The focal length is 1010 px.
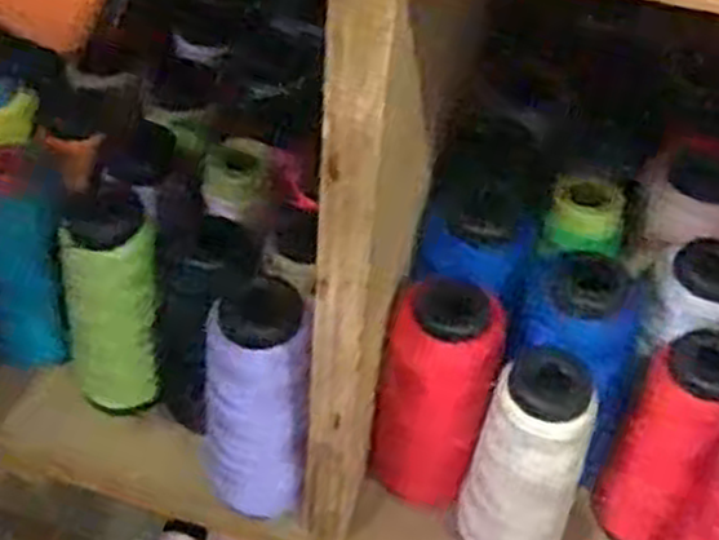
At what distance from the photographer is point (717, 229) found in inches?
17.58

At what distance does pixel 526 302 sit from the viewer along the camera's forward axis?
0.419 metres

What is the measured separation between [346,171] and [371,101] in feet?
0.097

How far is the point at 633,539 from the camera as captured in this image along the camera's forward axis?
0.420m

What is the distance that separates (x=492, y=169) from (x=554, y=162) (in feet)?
0.094

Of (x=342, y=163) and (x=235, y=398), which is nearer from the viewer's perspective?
(x=342, y=163)

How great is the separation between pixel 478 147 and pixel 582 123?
0.053 metres

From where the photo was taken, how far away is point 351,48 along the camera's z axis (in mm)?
264

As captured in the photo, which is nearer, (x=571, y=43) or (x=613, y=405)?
(x=613, y=405)

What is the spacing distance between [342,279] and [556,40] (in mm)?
199

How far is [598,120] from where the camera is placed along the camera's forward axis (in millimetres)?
461

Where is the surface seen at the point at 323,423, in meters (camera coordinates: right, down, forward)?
(-0.014, 0.058, 0.392)

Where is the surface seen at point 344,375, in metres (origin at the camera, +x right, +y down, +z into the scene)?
(-0.006, 0.037, 0.370)

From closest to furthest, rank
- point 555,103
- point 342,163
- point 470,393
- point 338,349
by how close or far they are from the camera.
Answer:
point 342,163 < point 338,349 < point 470,393 < point 555,103

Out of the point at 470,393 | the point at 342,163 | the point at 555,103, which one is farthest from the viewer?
the point at 555,103

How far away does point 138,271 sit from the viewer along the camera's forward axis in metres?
0.433

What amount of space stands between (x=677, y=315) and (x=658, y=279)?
0.017 meters

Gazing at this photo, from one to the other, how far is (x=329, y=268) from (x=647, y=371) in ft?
0.500

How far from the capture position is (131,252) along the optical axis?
42.8cm

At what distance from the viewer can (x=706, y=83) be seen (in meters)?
0.483

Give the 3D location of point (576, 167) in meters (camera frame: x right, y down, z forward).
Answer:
(0.095, -0.046, 0.450)

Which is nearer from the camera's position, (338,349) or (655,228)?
(338,349)

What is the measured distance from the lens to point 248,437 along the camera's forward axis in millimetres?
426
